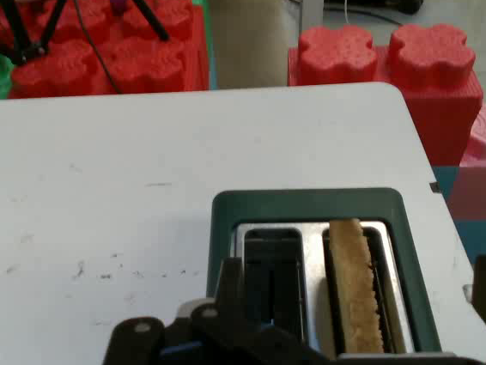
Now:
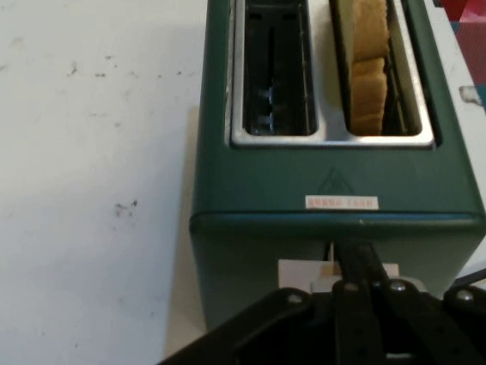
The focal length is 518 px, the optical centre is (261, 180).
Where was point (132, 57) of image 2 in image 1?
[138, 254]
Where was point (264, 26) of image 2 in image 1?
[264, 269]
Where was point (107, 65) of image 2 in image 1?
[113, 265]
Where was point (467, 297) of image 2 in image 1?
out of view
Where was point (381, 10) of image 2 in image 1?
[376, 342]
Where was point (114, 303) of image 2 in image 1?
out of view
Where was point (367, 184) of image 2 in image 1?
out of view
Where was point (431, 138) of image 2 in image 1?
out of view
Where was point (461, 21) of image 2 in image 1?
[461, 165]
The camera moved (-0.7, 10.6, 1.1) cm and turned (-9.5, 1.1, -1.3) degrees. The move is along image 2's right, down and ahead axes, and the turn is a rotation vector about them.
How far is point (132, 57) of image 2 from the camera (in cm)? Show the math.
Match in image 1: (138, 254)
Lens distortion: small
Corrected for the turn = (138, 254) rotated by (9.5, -1.1, 1.3) degrees = (128, 165)
Shift in y = 165 - 57 = 108 px
Pixels from centre = 165 - 180 = -15 px
Depth = (focal length · move down - pixels from centre · move ahead) / shift = (518 · 10.6 - (-15) · 1.1) / 108 = (5490.8 - (-16.5)) / 108 = 5507.3 / 108 = 51.0 cm
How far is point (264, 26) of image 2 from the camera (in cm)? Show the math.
Match in image 1: (264, 269)
Lens distortion: small
Corrected for the turn = (264, 269) rotated by (9.5, -1.1, 1.3) degrees = (253, 182)
Shift in y = 182 - 26 = 156 px
Pixels from centre = 182 - 180 = 2 px
Depth = (focal length · move down - pixels from centre · move ahead) / shift = (518 · 10.6 - 2 · 1.1) / 156 = (5490.8 - 2.2) / 156 = 5488.6 / 156 = 35.2 cm
